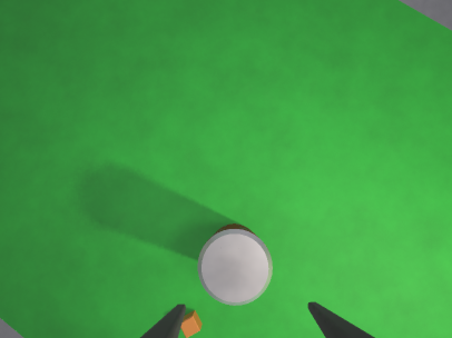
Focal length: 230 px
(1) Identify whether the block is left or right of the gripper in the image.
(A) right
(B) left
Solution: (B) left
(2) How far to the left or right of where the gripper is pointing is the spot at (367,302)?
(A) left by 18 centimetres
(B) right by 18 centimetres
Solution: (B) right by 18 centimetres
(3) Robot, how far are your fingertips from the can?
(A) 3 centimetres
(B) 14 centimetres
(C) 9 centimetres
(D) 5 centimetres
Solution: (C) 9 centimetres
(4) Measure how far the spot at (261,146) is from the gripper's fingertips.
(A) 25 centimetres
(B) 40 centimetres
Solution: (A) 25 centimetres
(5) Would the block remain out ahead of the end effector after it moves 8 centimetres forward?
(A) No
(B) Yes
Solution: (B) Yes
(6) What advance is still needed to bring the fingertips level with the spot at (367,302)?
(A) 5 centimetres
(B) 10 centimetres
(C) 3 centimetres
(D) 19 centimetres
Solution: (D) 19 centimetres
